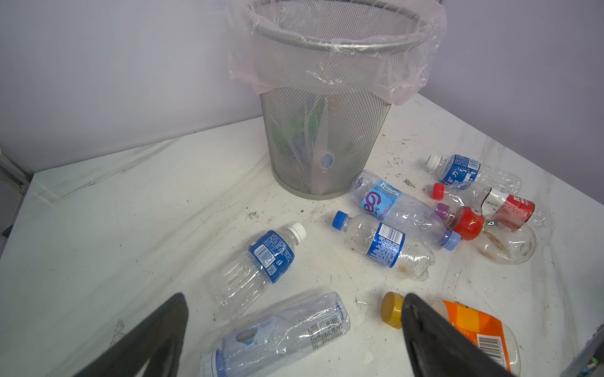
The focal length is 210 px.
- If I tell the robot to shift its gripper rightward in the camera frame, will that help it reach the orange-labelled bottle at pixel (473, 329)?
= yes
- Suppose you tipped the photo onto its side so its top edge faced right. Which of the orange-labelled bottle at pixel (473, 329) or the blue-labelled bottle at pixel (264, 258) would sit nearer the left edge?
= the orange-labelled bottle
- If the photo were rotated 90 degrees clockwise, would the orange-labelled bottle at pixel (473, 329) appear above or below the blue-labelled bottle at pixel (264, 258)?
= below
- If the photo were rotated 90 degrees clockwise, which would be further right: the orange-labelled bottle at pixel (473, 329) or the blue-labelled bottle at pixel (264, 258)?
= the blue-labelled bottle
